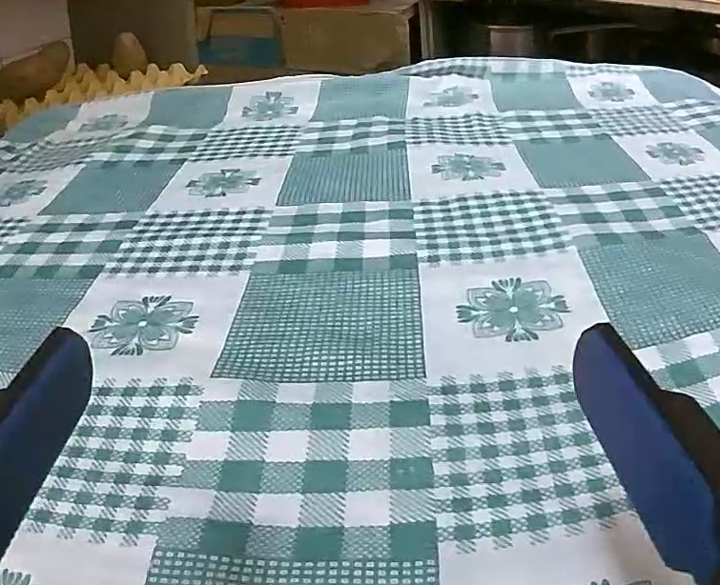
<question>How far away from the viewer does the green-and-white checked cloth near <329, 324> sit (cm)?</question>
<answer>Estimated at 24.4 cm.</answer>
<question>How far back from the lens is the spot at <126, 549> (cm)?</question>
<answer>It's roughly 15.2 cm from the lens.</answer>
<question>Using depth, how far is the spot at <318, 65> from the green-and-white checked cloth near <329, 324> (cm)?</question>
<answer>Estimated: 66.5 cm.</answer>
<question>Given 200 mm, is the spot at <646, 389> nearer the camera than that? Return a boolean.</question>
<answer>true</answer>
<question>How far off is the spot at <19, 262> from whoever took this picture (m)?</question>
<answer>Roughly 0.286 m from the viewpoint.</answer>
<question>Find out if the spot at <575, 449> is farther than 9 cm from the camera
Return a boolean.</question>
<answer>true</answer>
